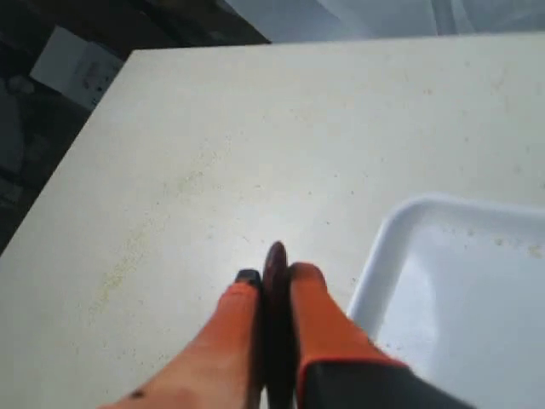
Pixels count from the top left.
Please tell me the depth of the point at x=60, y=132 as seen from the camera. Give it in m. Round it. 1.48
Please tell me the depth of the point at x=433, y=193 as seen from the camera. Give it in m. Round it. 0.27
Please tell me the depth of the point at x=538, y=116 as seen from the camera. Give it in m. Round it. 0.26
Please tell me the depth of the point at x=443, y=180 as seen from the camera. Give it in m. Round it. 0.28
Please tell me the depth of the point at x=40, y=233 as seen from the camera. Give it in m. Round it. 0.68
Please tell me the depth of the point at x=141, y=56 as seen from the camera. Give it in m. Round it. 0.78
